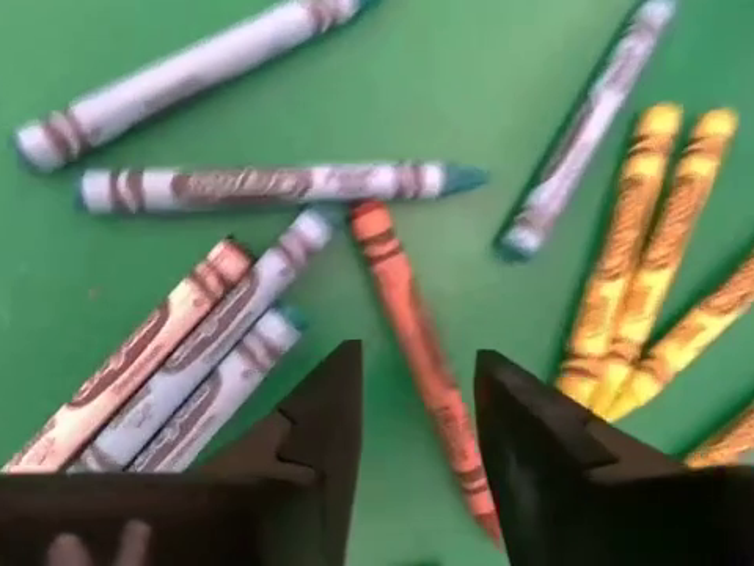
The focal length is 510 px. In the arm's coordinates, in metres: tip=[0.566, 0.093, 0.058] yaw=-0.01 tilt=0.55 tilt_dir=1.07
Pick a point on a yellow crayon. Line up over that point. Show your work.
Yellow crayon: at (704, 323)
Going straight down, the gripper lands at: (387, 368)
Error right in the picture ~ 0.088 m
Error up in the picture ~ 0.012 m
Picture right, in the arm's axes = (cos(yaw), sin(yaw)) = (cos(-0.01), sin(-0.01)) = (1.000, -0.010)
Picture up, in the arm's axes = (-sin(yaw), cos(yaw)) = (0.010, 1.000)
Move = error right * picture right + error up * picture up = 0.088 * (1.000, -0.010) + 0.012 * (0.010, 1.000) = (0.088, 0.011) m
Target = tip + move = (0.566, 0.093) + (0.088, 0.011) = (0.654, 0.104) m
Distance to move = sqrt(0.088**2 + 0.011**2) = 0.089 m
Lined up before the move (within 0.02 m)? 0.089 >= 0.02, so no
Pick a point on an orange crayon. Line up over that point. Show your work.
Orange crayon: at (373, 230)
Going straight down, the gripper lands at: (387, 368)
Error right in the picture ~ -0.007 m
Error up in the picture ~ 0.032 m
Picture right, in the arm's axes = (cos(yaw), sin(yaw)) = (cos(-0.01), sin(-0.01)) = (1.000, -0.010)
Picture up, in the arm's axes = (-sin(yaw), cos(yaw)) = (0.010, 1.000)
Move = error right * picture right + error up * picture up = -0.007 * (1.000, -0.010) + 0.032 * (0.010, 1.000) = (-0.007, 0.032) m
Target = tip + move = (0.566, 0.093) + (-0.007, 0.032) = (0.559, 0.125) m
Distance to move = sqrt((-0.007)**2 + 0.032**2) = 0.033 m
Lined up before the move (within 0.02 m)? 0.033 >= 0.02, so no
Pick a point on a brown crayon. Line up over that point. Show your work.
Brown crayon: at (139, 356)
Going straight down, the gripper lands at: (387, 368)
Error right in the picture ~ -0.056 m
Error up in the picture ~ 0.003 m
Picture right, in the arm's axes = (cos(yaw), sin(yaw)) = (cos(-0.01), sin(-0.01)) = (1.000, -0.010)
Picture up, in the arm's axes = (-sin(yaw), cos(yaw)) = (0.010, 1.000)
Move = error right * picture right + error up * picture up = -0.056 * (1.000, -0.010) + 0.003 * (0.010, 1.000) = (-0.056, 0.004) m
Target = tip + move = (0.566, 0.093) + (-0.056, 0.004) = (0.510, 0.097) m
Distance to move = sqrt((-0.056)**2 + 0.004**2) = 0.056 m
Lined up before the move (within 0.02 m)? 0.056 >= 0.02, so no
